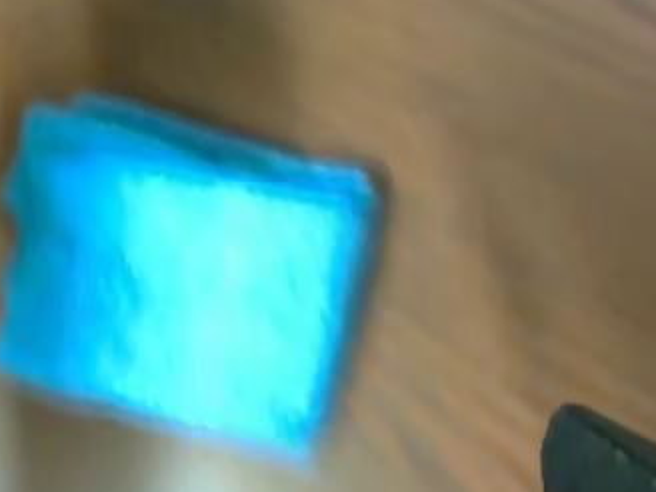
| more distant of the spot at <303, 295> / the spot at <263, 101> | The spot at <263, 101>. |
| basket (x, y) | Basket not found. |
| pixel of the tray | Tray not visible. |
| pixel of the whole cloth | <187, 303> |
